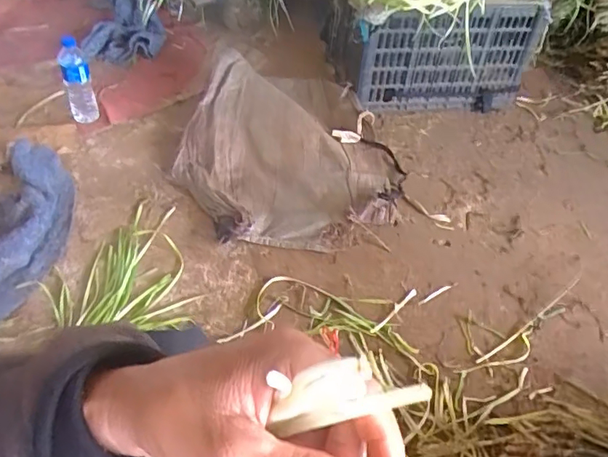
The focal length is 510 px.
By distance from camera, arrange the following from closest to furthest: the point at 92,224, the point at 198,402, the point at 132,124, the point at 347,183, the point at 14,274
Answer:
1. the point at 198,402
2. the point at 14,274
3. the point at 92,224
4. the point at 347,183
5. the point at 132,124

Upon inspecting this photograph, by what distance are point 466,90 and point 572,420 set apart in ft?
3.141

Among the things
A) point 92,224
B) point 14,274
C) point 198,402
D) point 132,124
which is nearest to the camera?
point 198,402

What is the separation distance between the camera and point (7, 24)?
1653 mm

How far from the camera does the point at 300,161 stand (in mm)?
1204

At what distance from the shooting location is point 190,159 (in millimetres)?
1195

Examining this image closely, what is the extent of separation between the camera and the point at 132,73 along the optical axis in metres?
1.533

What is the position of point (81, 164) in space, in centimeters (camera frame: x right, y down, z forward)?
(-52.1, -15.1, 118.5)

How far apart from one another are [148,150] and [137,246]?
31.2 cm

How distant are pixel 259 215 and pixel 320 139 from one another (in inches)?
10.85

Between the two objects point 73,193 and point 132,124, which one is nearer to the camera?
point 73,193

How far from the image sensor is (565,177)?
1281mm

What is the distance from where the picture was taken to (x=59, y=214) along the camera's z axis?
1.064 m

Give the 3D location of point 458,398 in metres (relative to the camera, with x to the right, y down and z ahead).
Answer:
(0.251, 0.275, 0.820)

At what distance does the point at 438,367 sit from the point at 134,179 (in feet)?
2.514

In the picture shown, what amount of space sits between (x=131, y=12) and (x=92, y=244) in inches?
35.49

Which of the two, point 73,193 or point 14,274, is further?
point 73,193

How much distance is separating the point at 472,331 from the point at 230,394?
79.7 cm

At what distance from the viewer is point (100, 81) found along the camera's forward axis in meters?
1.409

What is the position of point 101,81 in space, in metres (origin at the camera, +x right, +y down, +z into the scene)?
(-0.567, -0.412, 1.414)

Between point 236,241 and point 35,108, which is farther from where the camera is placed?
point 35,108

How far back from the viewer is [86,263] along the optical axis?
97.4 centimetres

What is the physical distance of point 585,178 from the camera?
1.272 metres
